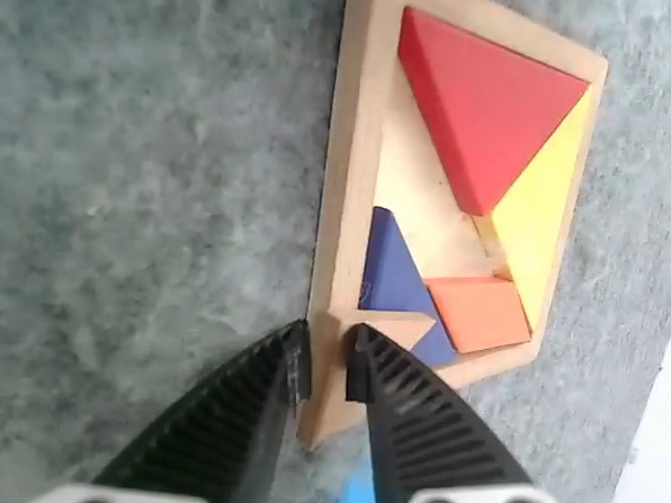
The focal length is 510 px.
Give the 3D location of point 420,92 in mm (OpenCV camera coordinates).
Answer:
(22, -41, 131)

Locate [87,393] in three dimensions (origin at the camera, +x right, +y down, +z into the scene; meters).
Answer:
(-0.048, 0.028, 0.100)

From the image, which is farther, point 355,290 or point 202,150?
point 355,290

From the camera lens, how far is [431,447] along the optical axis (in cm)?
8.7

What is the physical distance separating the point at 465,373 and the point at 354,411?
0.052 meters

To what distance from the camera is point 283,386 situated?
0.107 meters

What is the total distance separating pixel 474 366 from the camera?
178 millimetres

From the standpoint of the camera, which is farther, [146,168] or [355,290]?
[355,290]

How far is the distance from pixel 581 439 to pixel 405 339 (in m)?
0.218

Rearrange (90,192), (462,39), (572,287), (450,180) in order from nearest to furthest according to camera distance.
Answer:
(90,192) → (462,39) → (450,180) → (572,287)

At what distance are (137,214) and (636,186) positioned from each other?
0.239 metres

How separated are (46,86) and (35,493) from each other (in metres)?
0.076

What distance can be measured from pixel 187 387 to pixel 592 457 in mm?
308

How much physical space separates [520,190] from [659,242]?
7.13 inches

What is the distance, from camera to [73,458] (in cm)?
10.2

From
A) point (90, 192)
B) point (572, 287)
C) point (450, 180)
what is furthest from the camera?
point (572, 287)

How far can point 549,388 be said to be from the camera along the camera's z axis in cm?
24.6

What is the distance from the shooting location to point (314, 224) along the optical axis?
126mm

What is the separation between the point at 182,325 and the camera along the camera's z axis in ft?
0.360

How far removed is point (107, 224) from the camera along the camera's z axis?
0.311ft

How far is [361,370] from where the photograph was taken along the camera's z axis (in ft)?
0.374

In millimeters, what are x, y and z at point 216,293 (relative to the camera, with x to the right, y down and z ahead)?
(-26, 9, 113)

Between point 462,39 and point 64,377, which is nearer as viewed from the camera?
point 64,377
